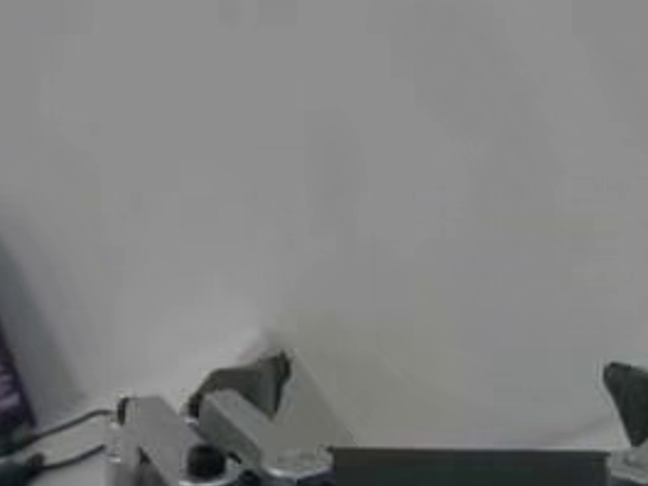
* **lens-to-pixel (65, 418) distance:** 87.9 cm
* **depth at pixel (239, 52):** 74.4 cm
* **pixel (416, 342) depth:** 77.3 cm
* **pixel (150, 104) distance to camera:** 78.4 cm
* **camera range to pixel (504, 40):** 67.1 cm
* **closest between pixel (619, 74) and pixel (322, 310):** pixel (619, 74)
